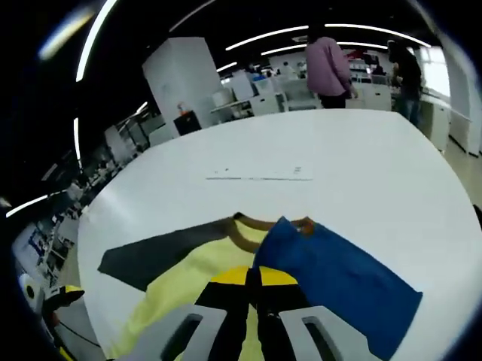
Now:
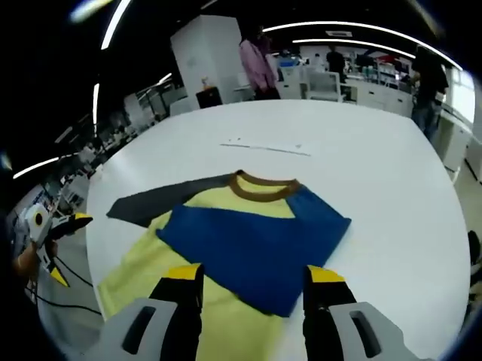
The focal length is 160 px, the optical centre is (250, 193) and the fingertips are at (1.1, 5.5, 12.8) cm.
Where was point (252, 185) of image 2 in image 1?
[257, 231]
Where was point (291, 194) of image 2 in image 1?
[305, 237]
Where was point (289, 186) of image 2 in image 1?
[303, 228]
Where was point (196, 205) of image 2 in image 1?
[194, 265]
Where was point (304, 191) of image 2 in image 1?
[321, 231]
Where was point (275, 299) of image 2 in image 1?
out of view
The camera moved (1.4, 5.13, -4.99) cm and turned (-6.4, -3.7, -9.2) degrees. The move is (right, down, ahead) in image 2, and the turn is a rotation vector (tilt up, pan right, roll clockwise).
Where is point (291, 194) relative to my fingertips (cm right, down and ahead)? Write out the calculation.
Same point in image 1: (305, 237)
Lens distortion: too large to triangulate
Estimated depth ~ 26.4 cm
Right of the camera = (x - centre x) * depth / focal length = (291 - 250) * 26.4 / 160 = 6.8 cm
Down from the camera = (y - centre y) * depth / focal length = (194 - 193) * 26.4 / 160 = 0.2 cm
From the fingertips = (right, down, depth) - fingertips = (6.8, 0.2, 26.4) - (1.1, 5.5, 12.8) = (5.7, -5.3, 13.6) cm
Would closing now pinch that exact spot? no
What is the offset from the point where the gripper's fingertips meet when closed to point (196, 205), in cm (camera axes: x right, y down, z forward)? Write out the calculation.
Same point in image 1: (194, 265)
Lens distortion: too large to triangulate
Estimated depth ~ 29.8 cm
Right of the camera ~ -10.3 cm
Down from the camera ~ 2.3 cm
From the fingertips = (right, down, depth) - fingertips = (-10.3, 2.3, 29.8) - (1.1, 5.5, 12.8) = (-11.4, -3.2, 17.0) cm
Would closing now pinch that exact spot? no
